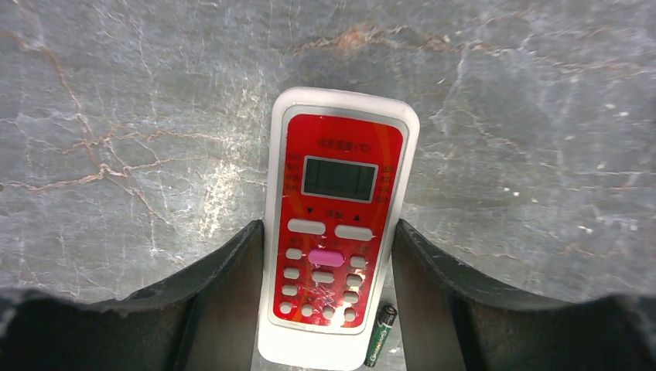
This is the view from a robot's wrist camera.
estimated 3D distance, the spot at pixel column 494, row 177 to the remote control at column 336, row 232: 12 cm
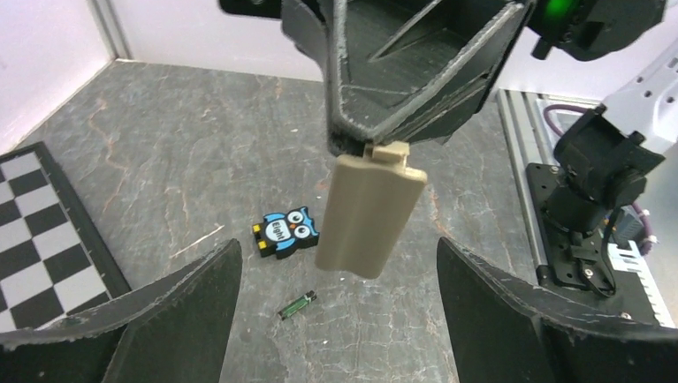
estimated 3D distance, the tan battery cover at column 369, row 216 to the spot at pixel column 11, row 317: 38 cm
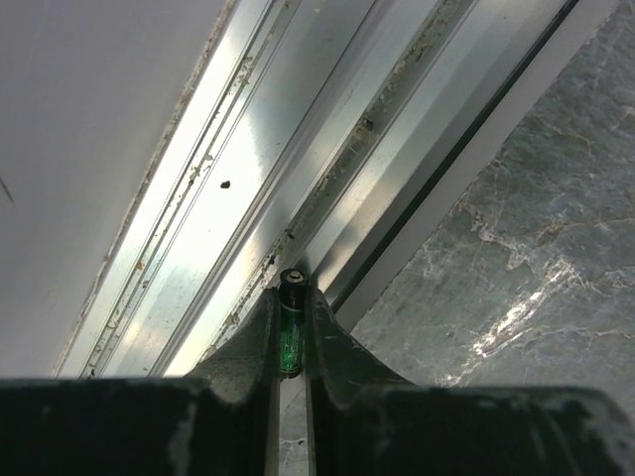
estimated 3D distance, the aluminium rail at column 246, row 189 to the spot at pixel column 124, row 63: 6 cm
